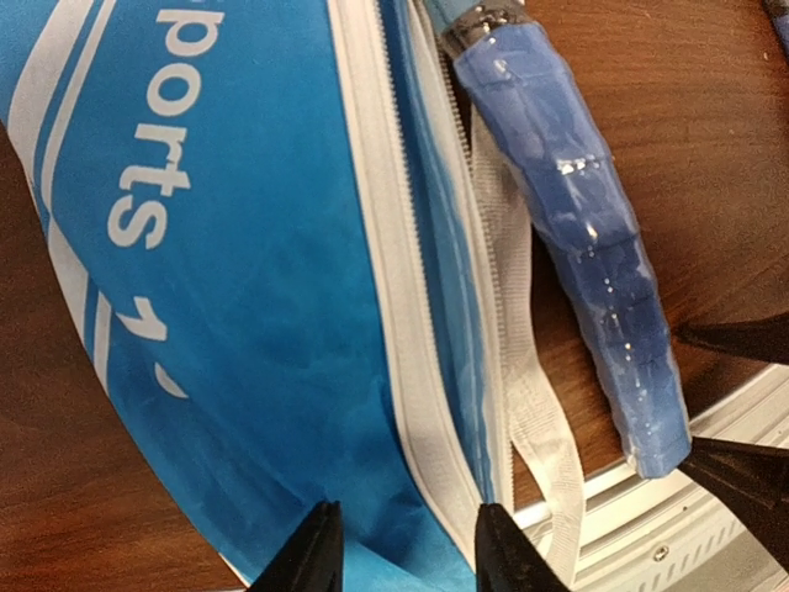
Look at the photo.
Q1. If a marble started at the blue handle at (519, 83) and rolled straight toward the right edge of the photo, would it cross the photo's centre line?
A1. No.

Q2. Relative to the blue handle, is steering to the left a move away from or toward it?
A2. Away from.

